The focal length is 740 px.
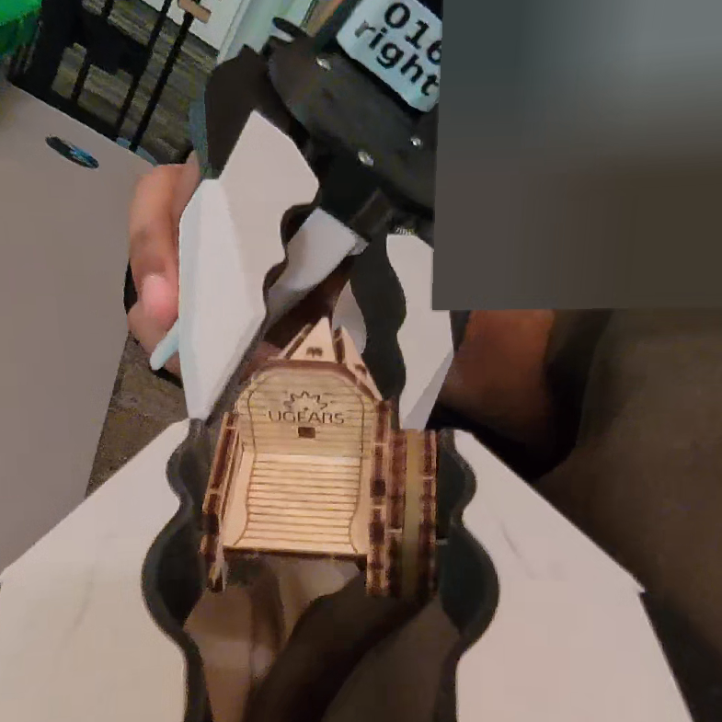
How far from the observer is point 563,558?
95 mm

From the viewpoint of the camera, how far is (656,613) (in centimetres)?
8.6

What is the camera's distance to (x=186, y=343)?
162mm

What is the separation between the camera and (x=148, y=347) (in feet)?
0.824

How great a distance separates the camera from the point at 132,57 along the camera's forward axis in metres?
2.693

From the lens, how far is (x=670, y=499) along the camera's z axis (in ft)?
0.707

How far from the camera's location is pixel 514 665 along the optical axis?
77 millimetres

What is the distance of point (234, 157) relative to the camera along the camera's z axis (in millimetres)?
197
